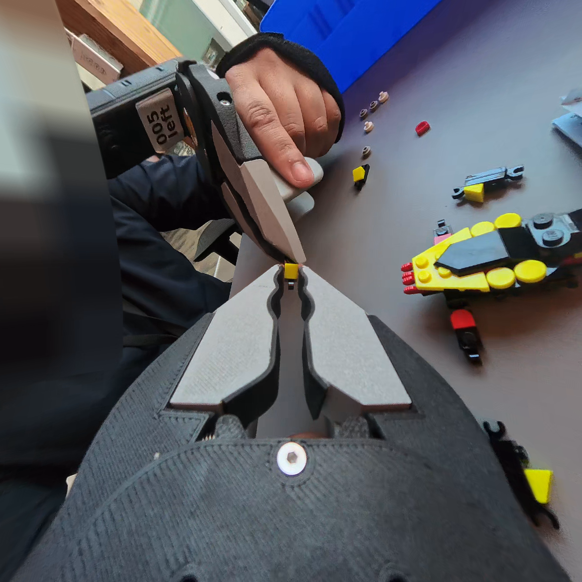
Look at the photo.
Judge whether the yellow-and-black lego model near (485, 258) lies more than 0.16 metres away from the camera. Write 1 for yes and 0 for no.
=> 0
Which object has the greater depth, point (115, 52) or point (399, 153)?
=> point (115, 52)
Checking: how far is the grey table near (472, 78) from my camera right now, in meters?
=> 0.160
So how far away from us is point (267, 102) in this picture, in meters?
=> 0.153
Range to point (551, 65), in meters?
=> 0.127
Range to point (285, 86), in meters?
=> 0.164
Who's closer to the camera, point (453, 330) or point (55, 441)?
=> point (453, 330)
